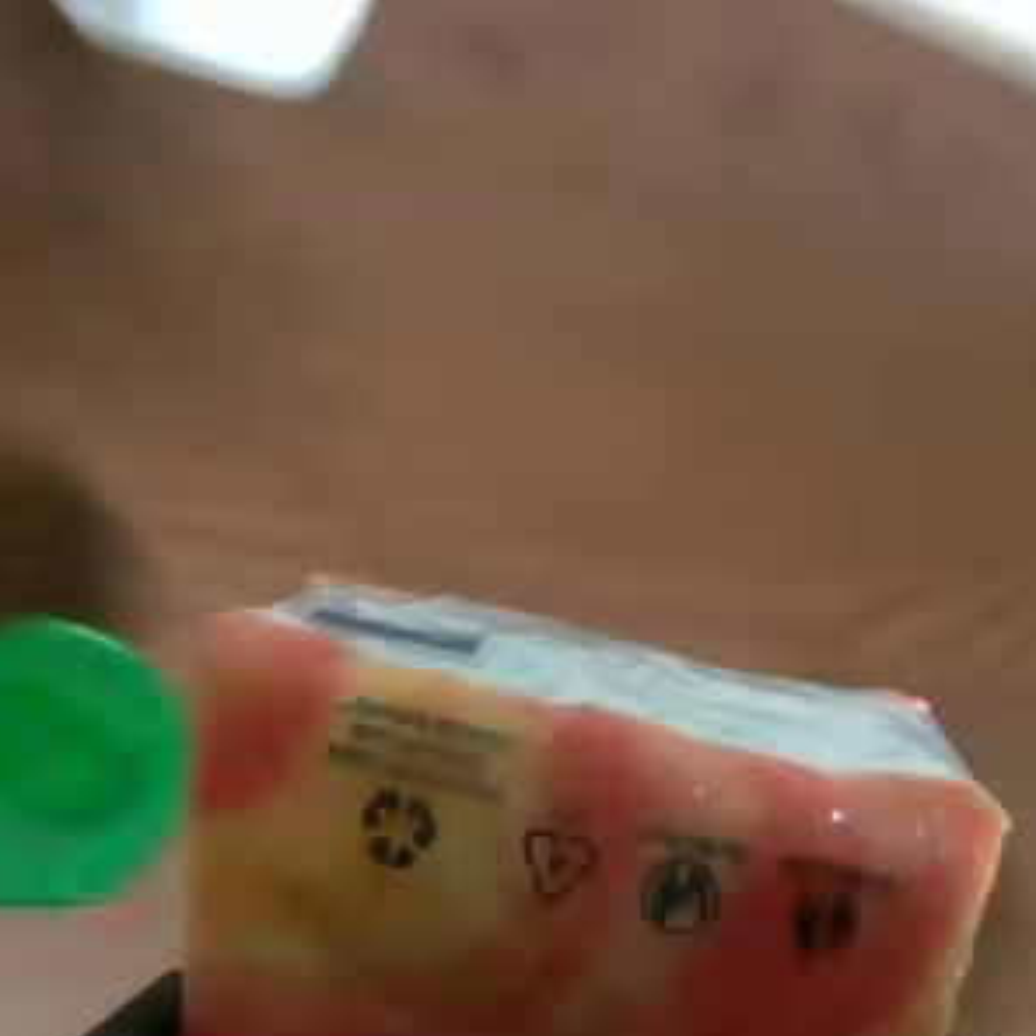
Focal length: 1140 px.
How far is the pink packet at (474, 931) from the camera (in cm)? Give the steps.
True size ≈ 5.0 cm
Edge pixels: (191, 914), (966, 962)
Size in the image = √((966 − 191)² + (962 − 914)²) = 776 px
Distance from the camera = focal length × true size / size in the image = 1140 × 5.0 / 776 = 7.3 cm
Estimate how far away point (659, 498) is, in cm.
45.6
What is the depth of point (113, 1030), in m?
0.081
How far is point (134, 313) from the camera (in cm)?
35.5
